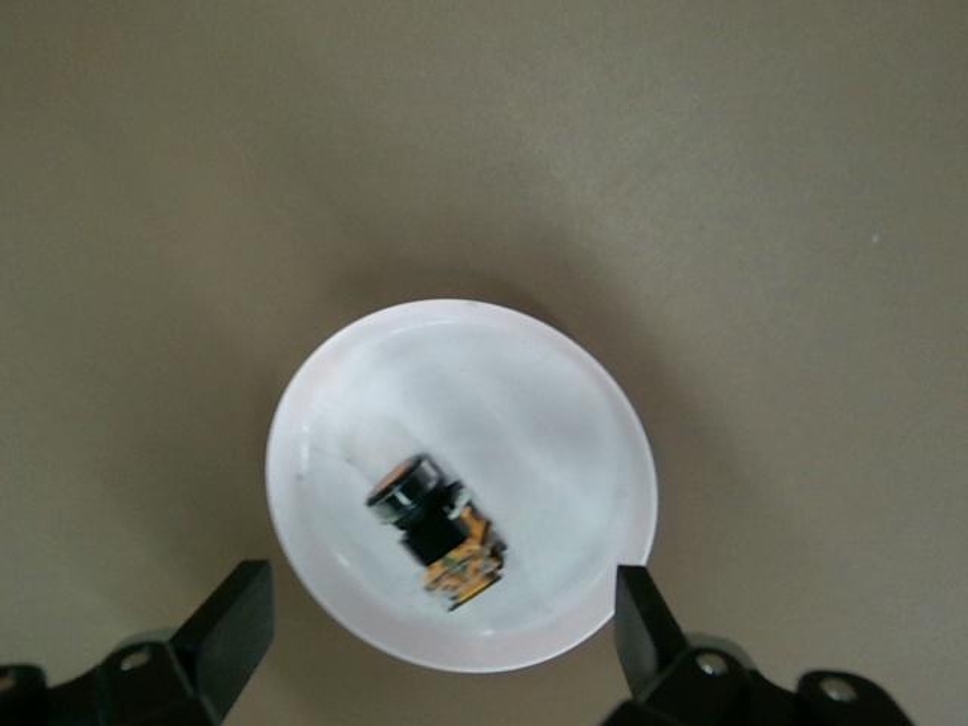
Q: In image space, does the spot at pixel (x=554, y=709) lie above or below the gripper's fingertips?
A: below
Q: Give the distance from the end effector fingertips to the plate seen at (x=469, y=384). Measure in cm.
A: 12.3
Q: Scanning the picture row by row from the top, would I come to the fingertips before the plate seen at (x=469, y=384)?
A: no
